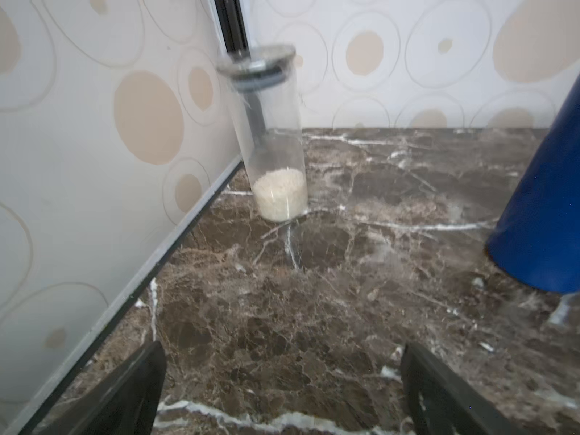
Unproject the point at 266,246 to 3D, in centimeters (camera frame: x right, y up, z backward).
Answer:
(-2.5, -2.9, -26.0)

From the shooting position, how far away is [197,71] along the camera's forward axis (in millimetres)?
372

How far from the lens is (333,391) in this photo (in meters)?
0.162

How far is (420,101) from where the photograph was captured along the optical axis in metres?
0.411

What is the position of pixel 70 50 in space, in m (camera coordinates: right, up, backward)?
(-0.205, 0.146, -0.218)

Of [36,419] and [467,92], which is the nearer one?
[36,419]

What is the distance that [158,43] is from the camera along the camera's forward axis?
0.303 m

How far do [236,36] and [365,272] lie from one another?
410 mm

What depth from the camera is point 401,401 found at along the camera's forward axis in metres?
0.154

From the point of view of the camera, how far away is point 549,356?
16.2cm

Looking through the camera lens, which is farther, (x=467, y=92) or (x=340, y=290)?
(x=467, y=92)

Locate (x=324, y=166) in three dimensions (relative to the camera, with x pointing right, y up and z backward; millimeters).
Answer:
(50, 69, -353)

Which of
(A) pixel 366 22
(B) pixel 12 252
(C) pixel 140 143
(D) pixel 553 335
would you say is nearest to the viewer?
(D) pixel 553 335

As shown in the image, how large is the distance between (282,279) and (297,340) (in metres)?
0.055

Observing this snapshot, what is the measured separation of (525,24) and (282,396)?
491mm

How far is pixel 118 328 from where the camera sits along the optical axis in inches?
8.38

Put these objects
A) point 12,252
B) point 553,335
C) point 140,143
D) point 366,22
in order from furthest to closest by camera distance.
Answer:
point 366,22 > point 140,143 > point 12,252 > point 553,335

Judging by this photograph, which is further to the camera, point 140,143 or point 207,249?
point 140,143

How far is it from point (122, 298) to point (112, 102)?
0.703ft

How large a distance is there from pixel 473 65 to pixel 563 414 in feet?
1.309

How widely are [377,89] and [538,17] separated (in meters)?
0.196

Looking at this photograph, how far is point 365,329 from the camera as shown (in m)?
0.187

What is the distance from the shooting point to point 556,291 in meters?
0.185
